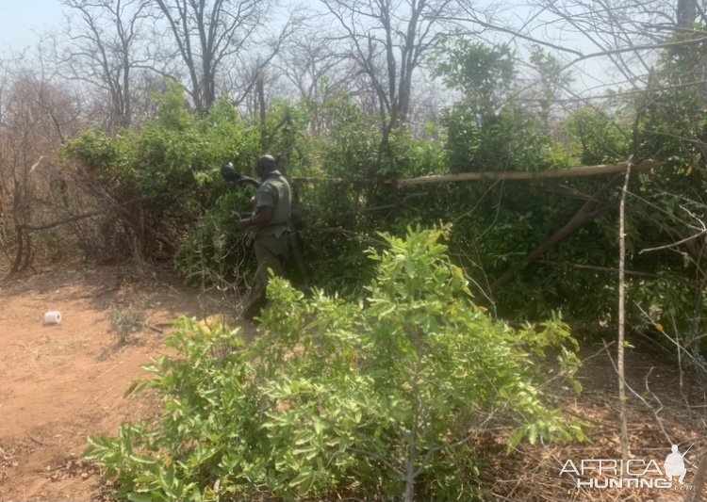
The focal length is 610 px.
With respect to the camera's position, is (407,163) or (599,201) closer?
(599,201)

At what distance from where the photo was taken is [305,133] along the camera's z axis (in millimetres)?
7348

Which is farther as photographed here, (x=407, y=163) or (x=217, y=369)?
(x=407, y=163)

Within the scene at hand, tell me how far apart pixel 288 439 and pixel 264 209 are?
3.63m

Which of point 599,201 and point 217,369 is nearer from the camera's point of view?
point 217,369

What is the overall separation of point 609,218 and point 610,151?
56 cm

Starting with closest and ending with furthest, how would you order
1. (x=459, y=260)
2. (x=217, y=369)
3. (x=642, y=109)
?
(x=217, y=369) < (x=642, y=109) < (x=459, y=260)

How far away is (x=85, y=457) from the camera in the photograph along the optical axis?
10.1ft

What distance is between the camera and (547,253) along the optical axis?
17.6 feet

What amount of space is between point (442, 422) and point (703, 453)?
1067 mm

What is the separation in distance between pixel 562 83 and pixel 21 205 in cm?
828

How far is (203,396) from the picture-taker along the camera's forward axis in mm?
3131

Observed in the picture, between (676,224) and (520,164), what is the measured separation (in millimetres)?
1300

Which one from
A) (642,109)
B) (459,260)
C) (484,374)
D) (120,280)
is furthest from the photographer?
(120,280)

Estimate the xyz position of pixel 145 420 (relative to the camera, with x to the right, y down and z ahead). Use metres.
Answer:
(-1.14, 0.93, 3.36)

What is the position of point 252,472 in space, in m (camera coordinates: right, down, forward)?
(-0.46, 1.01, 2.80)

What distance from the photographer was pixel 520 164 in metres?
5.25

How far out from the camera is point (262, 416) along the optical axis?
311 centimetres

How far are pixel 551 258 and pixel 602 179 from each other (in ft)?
2.59

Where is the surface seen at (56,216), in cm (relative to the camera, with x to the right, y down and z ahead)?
(-459, -54, 943)

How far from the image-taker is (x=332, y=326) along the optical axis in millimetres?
3146

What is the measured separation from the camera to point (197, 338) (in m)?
3.31

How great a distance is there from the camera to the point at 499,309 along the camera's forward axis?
5.55 metres
